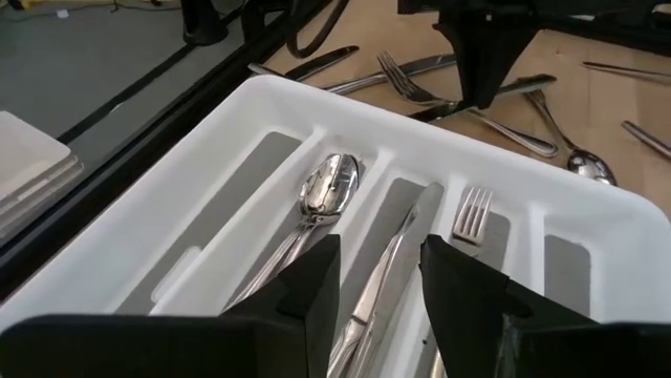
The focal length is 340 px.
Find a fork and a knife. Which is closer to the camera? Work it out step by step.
Fork: pixel (409, 89), depth ~ 35.6 cm
Knife: pixel (360, 339), depth ~ 19.9 cm
Comparison: 19.9 < 35.6
Closer: knife
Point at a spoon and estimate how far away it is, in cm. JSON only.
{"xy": [585, 164], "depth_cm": 29.2}
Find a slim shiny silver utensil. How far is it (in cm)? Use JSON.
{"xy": [640, 132], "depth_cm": 32.8}
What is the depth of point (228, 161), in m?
0.275
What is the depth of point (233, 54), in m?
0.354
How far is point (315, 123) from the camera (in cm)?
28.9
